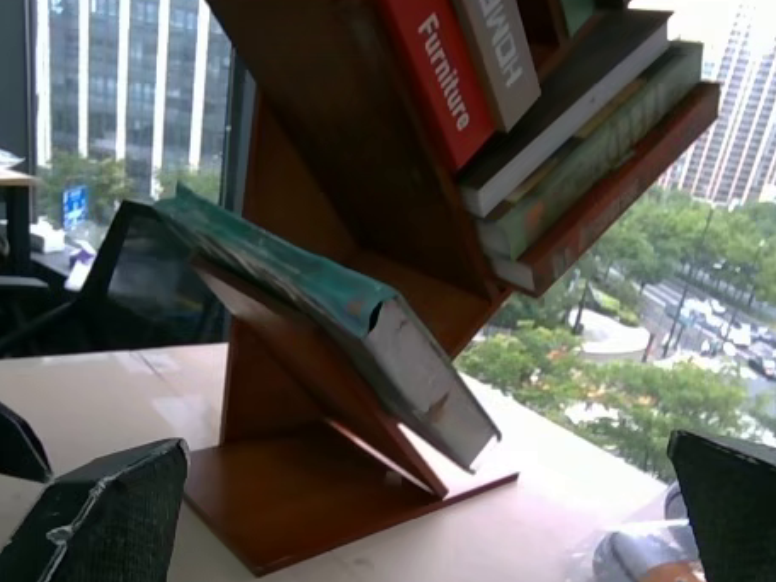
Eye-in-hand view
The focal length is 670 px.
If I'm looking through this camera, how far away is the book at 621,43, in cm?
41.6
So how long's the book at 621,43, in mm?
167
